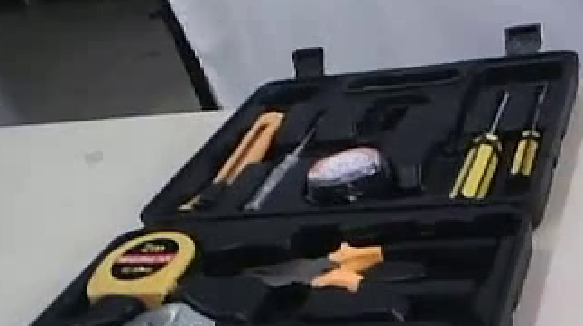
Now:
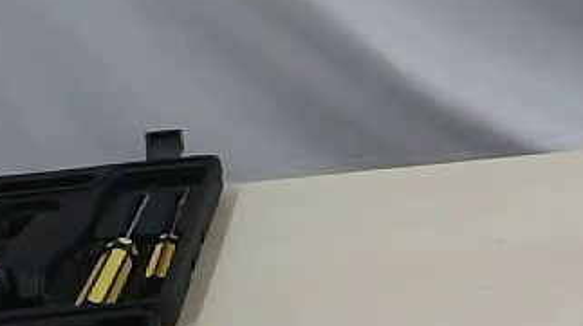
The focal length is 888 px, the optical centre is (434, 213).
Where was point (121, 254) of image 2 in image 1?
[488, 150]
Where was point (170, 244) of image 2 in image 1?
[533, 141]
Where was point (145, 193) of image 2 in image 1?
[505, 89]
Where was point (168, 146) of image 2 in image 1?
[527, 41]
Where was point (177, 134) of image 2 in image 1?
[536, 28]
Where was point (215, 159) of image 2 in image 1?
[572, 55]
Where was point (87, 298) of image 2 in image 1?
[460, 191]
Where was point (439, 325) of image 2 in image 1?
out of view
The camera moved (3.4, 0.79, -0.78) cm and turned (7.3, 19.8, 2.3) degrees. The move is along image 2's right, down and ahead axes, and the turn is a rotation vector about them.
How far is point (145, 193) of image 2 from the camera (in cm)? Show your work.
Match in image 1: (505, 89)
Lens distortion: small
Without the rotation = (505, 89) rotated by (-7.3, -19.8, -2.3) degrees = (190, 205)
Parallax in x = 190 - 145 = 45 px
Pixels from centre = 190 - 434 = -244 px
Depth = (focal length × move right - pixels from centre × move ahead) / parallax = (888 × 3.4 - (-244) × (-0.78)) / 45 = (3019.2 - 190.32) / 45 = 2828.88 / 45 = 62.9 cm
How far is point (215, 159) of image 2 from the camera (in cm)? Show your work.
Match in image 1: (572, 55)
Lens distortion: small
Without the rotation = (572, 55) rotated by (-7.3, -19.8, -2.3) degrees = (258, 171)
Parallax in x = 258 - 215 = 43 px
Pixels from centre = 258 - 434 = -176 px
Depth = (focal length × move right - pixels from centre × move ahead) / parallax = (888 × 3.4 - (-176) × (-0.78)) / 43 = (3019.2 - 137.28) / 43 = 2881.92 / 43 = 67.0 cm
